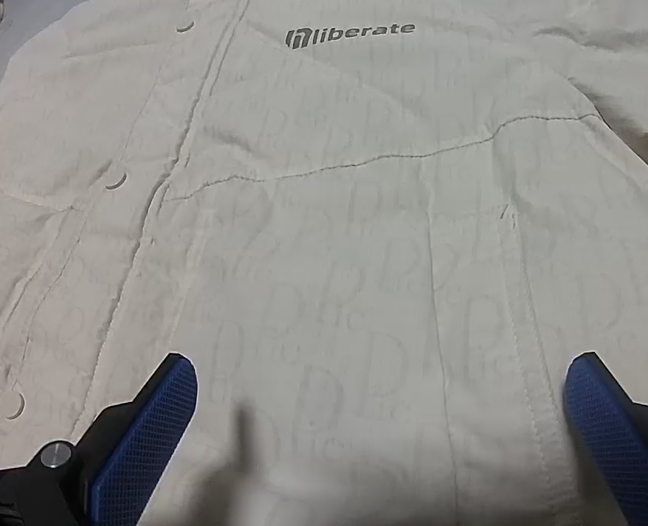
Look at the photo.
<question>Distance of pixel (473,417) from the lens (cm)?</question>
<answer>Estimated at 12.6 cm.</answer>
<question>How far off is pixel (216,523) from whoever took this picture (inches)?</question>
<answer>Estimated at 5.1 in.</answer>
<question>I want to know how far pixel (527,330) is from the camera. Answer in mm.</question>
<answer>Roughly 132 mm from the viewpoint.</answer>
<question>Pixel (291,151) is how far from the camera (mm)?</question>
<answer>About 218 mm.</answer>
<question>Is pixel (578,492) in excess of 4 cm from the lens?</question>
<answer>yes</answer>
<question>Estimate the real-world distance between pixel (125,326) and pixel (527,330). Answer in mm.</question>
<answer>Close to 162 mm.</answer>
